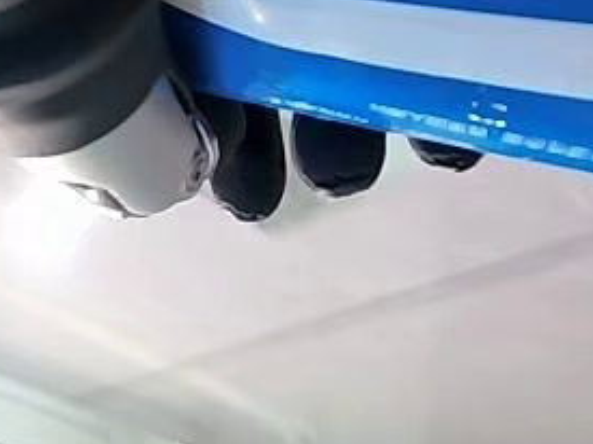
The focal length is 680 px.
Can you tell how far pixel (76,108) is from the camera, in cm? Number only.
7.6
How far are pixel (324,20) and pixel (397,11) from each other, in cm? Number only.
0.9
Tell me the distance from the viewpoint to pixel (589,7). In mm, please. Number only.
63
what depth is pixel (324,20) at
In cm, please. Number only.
7.5
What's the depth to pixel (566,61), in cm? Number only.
6.7
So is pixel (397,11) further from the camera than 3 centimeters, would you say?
Yes
